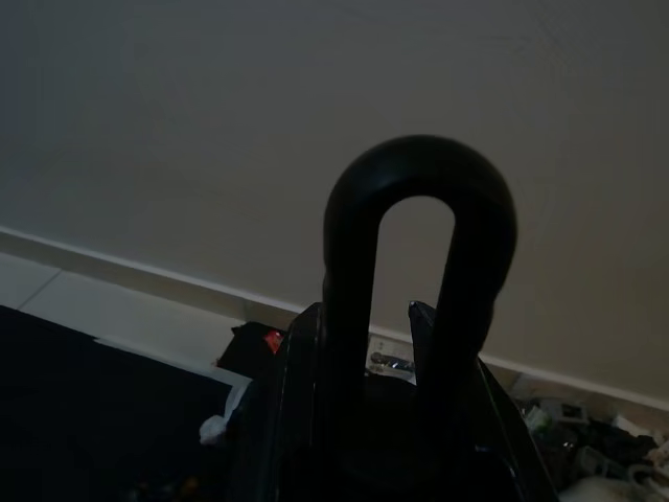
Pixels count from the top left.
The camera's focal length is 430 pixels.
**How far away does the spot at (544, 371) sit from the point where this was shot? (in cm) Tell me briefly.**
From the lens, the spot at (544, 371) is about 81.7 cm away.

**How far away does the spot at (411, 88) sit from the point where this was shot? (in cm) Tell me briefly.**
From the lens, the spot at (411, 88) is about 53.7 cm away.

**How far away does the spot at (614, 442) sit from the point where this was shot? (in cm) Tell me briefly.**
From the lens, the spot at (614, 442) is about 77.3 cm away.

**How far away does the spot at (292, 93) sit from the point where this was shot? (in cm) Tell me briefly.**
From the lens, the spot at (292, 93) is about 58.7 cm away.

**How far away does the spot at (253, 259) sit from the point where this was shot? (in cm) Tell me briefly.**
From the lens, the spot at (253, 259) is about 83.6 cm away.

